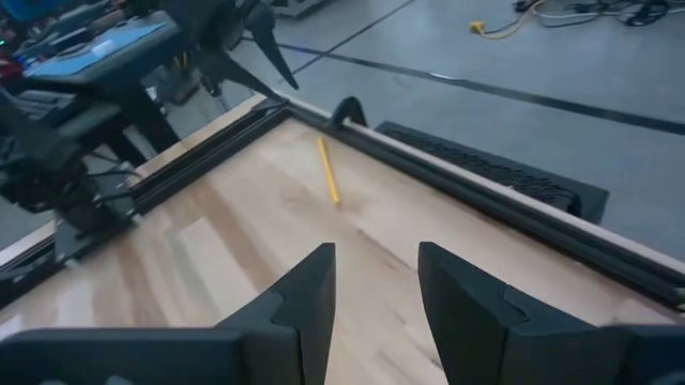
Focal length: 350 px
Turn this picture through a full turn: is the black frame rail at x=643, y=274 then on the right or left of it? right
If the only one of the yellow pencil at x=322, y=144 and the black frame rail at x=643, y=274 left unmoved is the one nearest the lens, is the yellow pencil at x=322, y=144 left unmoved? no
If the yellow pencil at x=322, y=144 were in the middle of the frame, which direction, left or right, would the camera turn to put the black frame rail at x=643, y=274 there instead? right
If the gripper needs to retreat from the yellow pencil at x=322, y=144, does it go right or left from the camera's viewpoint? right
